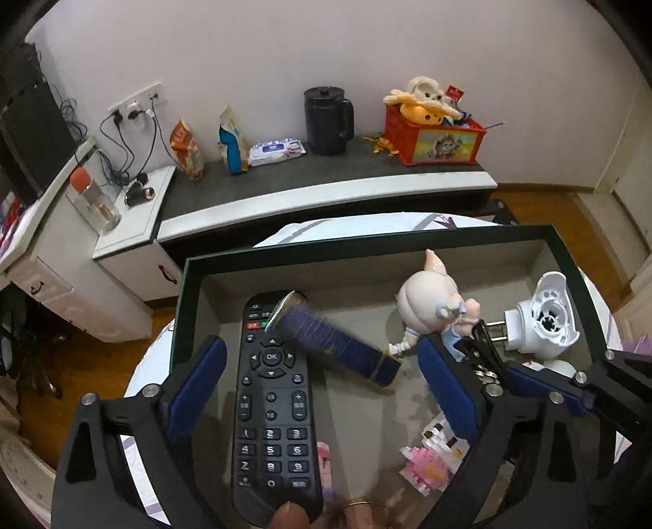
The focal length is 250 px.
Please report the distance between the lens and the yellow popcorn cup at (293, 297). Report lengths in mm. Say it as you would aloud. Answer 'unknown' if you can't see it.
unknown

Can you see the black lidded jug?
yes

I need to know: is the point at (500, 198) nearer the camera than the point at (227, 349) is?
no

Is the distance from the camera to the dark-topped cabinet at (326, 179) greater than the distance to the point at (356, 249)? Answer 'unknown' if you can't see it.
yes

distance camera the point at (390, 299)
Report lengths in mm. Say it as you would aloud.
one hundred seventy-six millimetres

